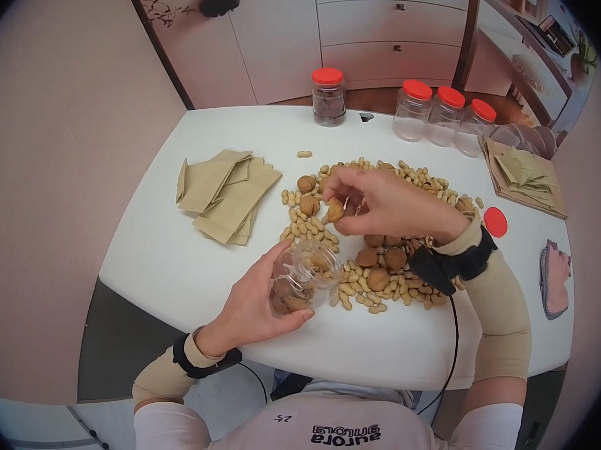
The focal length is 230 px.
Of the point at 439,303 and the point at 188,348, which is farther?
the point at 439,303

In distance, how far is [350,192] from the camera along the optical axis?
0.912 feet

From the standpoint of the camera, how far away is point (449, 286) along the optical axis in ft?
0.731

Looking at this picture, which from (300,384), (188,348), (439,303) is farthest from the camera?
(300,384)

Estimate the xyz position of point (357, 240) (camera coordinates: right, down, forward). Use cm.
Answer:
(9.3, 2.4, 36.8)

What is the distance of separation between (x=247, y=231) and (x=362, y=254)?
191mm

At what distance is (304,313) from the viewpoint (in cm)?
24.0

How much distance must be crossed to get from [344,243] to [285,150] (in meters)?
0.241

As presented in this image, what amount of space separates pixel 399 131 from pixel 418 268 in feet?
1.138

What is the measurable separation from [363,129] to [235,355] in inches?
20.05

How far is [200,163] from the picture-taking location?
1.532 ft

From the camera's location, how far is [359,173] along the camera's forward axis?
0.222 metres

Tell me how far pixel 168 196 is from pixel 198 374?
358mm

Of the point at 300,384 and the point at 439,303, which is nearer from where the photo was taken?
the point at 439,303

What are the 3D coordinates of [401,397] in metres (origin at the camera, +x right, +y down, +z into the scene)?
(0.207, 0.341, 0.328)

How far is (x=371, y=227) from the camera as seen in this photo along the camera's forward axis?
8.65 inches

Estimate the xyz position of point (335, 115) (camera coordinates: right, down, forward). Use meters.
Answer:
(0.080, -0.242, 0.466)

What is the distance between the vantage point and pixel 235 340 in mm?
237

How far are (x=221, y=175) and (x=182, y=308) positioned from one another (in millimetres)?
265

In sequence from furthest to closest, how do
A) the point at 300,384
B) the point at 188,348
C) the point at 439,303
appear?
the point at 300,384, the point at 439,303, the point at 188,348

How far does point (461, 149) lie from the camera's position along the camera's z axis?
42.7 cm

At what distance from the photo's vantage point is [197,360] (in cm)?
22.5
